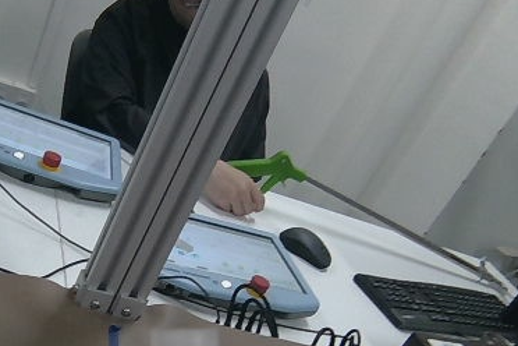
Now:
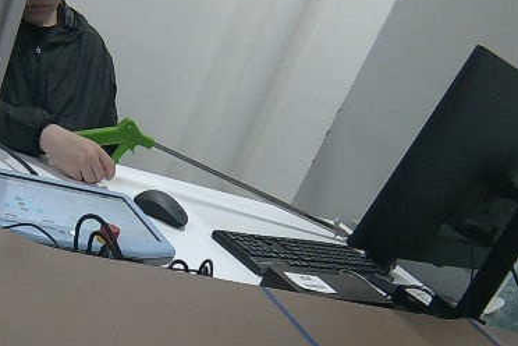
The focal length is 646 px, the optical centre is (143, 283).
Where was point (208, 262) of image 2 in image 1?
[354, 332]
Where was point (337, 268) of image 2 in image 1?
[481, 325]
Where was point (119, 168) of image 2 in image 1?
[267, 197]
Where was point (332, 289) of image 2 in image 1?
out of view
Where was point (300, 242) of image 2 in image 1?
[443, 289]
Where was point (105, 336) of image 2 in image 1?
out of view
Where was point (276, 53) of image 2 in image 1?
[437, 62]
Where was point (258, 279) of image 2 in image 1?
[399, 339]
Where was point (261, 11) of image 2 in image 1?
[426, 16]
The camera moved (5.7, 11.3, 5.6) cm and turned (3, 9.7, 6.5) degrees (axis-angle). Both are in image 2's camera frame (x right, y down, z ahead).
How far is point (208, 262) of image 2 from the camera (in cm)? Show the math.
Match in image 1: (354, 332)
Lens distortion: small
Corrected for the turn = (354, 332) rotated by (-3, -9.7, -6.5) degrees = (245, 346)
Shift in y = 346 - 262 = 84 px
Pixels from centre = 346 - 283 = 63 px
Depth = (focal length × move down - pixels from centre × move ahead) / shift = (646 × 11.3 - 63 × 5.6) / 84 = (7299.8 - 352.8) / 84 = 6947 / 84 = 82.7 cm
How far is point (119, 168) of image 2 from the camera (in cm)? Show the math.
Match in image 1: (267, 197)
Lens distortion: small
Corrected for the turn = (267, 197) rotated by (-3, -9.7, -6.5) degrees = (148, 225)
Shift in y = 225 - 168 = 57 px
Pixels from centre = 225 - 283 = -58 px
Depth = (focal length × move down - pixels from centre × move ahead) / shift = (646 × 11.3 - (-58) × 5.6) / 57 = (7299.8 - (-324.8)) / 57 = 7624.6 / 57 = 133.8 cm
